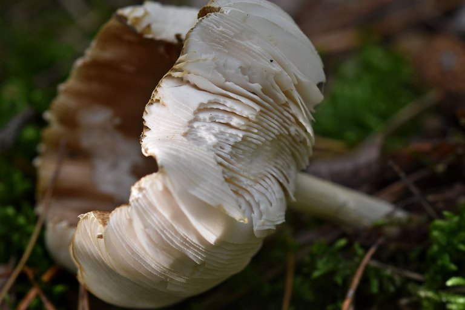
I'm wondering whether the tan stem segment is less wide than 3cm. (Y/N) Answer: Y
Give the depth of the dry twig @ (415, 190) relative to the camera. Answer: 23cm
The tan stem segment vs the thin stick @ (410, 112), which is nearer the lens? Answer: The tan stem segment
